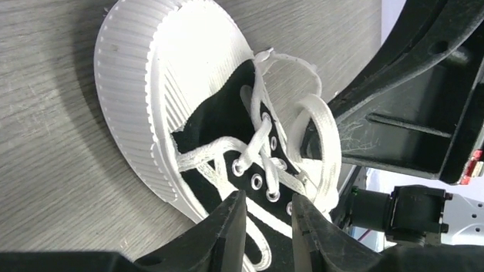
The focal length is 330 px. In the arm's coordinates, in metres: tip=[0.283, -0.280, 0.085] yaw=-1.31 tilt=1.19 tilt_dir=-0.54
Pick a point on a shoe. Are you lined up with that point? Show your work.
Shoe: pixel (206, 147)
Spot straight below the gripper: (213, 189)
Gap right in the image ≈ -0.006 m
Gap up in the image ≈ 0.021 m
Image right, in the arm's axes = (cos(yaw), sin(yaw)) = (cos(-1.31), sin(-1.31)) = (0.258, -0.966)
Image up, in the arm's axes = (-sin(yaw), cos(yaw)) = (0.966, 0.258)
Move = gap right × image right + gap up × image up = -0.006 × (0.258, -0.966) + 0.021 × (0.966, 0.258) = (0.019, 0.011) m
Goal = tip + move = (0.283, -0.280) + (0.019, 0.011) = (0.302, -0.269) m
Distance to move = √(0.019² + 0.011²) = 0.022 m
Lined up (within 0.02 m)? 0.022 ≥ 0.02, so no
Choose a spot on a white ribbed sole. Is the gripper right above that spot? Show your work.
White ribbed sole: pixel (171, 44)
Spot straight below the gripper: (213, 189)
Gap right in the image ≈ -0.022 m
Gap up in the image ≈ 0.065 m
Image right, in the arm's axes = (cos(yaw), sin(yaw)) = (cos(-1.31), sin(-1.31)) = (0.258, -0.966)
Image up, in the arm's axes = (-sin(yaw), cos(yaw)) = (0.966, 0.258)
Move = gap right × image right + gap up × image up = -0.022 × (0.258, -0.966) + 0.065 × (0.966, 0.258) = (0.057, 0.038) m
Goal = tip + move = (0.283, -0.280) + (0.057, 0.038) = (0.340, -0.242) m
Distance to move = √(0.057² + 0.038²) = 0.069 m
Lined up (within 0.02 m)? 0.069 ≥ 0.02, so no
